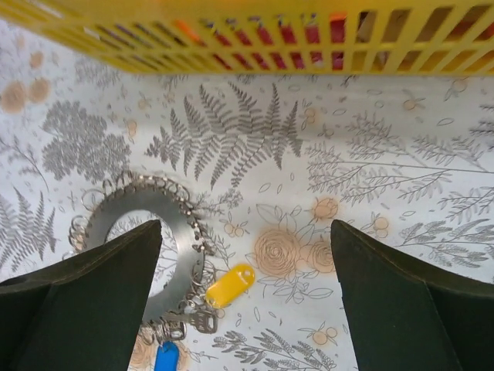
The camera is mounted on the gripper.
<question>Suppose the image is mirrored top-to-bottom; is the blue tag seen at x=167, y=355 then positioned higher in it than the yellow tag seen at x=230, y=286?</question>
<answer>Yes</answer>
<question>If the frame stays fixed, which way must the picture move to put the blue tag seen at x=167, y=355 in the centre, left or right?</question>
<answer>Right</answer>
